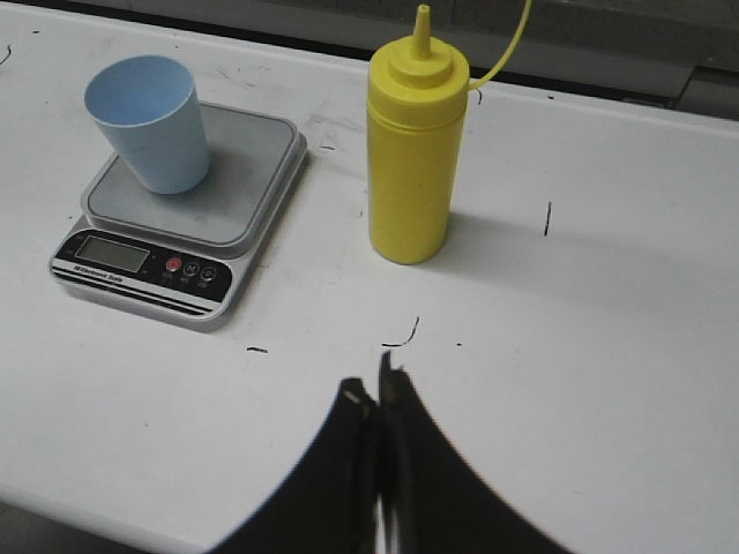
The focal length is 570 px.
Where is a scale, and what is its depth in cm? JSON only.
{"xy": [173, 259], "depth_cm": 43.6}
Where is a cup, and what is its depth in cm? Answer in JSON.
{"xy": [142, 104], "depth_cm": 43.0}
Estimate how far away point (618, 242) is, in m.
0.468
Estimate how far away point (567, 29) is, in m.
0.510
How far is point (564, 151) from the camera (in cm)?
52.7
